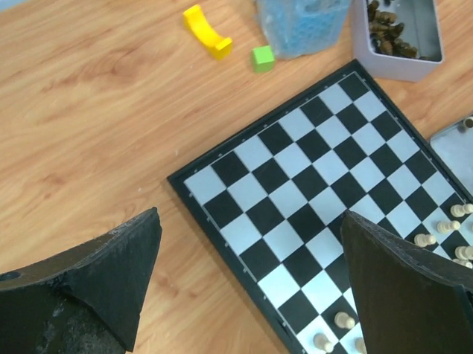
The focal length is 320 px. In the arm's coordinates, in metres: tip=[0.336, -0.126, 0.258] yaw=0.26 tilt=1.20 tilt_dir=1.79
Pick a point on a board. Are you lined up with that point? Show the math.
Board: at (332, 156)
Spot straight below the gripper: (228, 253)
Error right in the image ≈ 0.129 m
Error up in the image ≈ 0.125 m
Image right, in the arm's axes = (cos(yaw), sin(yaw)) = (cos(0.26), sin(0.26)) = (0.966, 0.257)
Image up, in the arm's axes = (-sin(yaw), cos(yaw)) = (-0.257, 0.966)
Move = error right * image right + error up * image up = 0.129 * (0.966, 0.257) + 0.125 * (-0.257, 0.966) = (0.092, 0.154) m
Goal = tip + move = (0.336, -0.126) + (0.092, 0.154) = (0.428, 0.028) m
Distance to move = sqrt(0.092^2 + 0.154^2) = 0.179 m
Lined up (within 0.02 m)? 0.179 >= 0.02, so no
